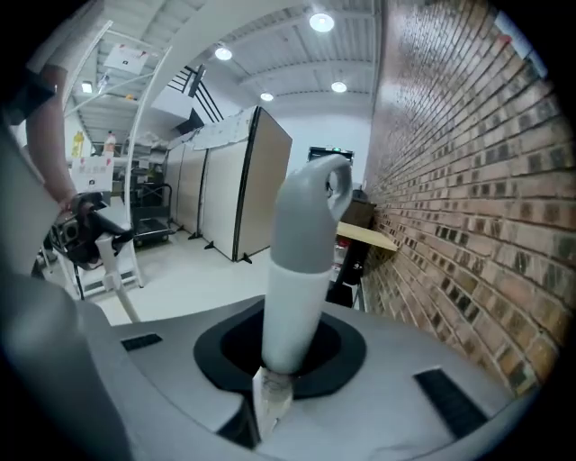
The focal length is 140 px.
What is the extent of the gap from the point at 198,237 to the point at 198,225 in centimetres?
19.5

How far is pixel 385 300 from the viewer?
2.415ft

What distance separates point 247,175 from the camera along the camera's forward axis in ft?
4.402

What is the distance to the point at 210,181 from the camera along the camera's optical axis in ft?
5.567

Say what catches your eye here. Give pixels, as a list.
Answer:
- broom handle (302, 261)

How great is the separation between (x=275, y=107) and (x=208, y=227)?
22.630 ft

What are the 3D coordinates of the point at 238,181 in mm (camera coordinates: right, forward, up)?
(-469, 1351, 500)

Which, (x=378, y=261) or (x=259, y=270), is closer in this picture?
(x=378, y=261)

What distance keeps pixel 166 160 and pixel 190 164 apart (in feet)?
4.462

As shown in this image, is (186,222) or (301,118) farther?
(301,118)

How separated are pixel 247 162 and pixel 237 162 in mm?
148

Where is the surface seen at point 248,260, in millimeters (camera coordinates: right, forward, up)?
(-431, 1638, -396)

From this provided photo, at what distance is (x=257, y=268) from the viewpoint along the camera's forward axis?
5.107 ft

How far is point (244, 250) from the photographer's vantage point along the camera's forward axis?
1.652m

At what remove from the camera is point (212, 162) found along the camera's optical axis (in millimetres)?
1636

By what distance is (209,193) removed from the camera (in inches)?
68.09

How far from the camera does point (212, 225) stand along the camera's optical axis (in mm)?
1736

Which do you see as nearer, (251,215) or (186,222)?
(251,215)
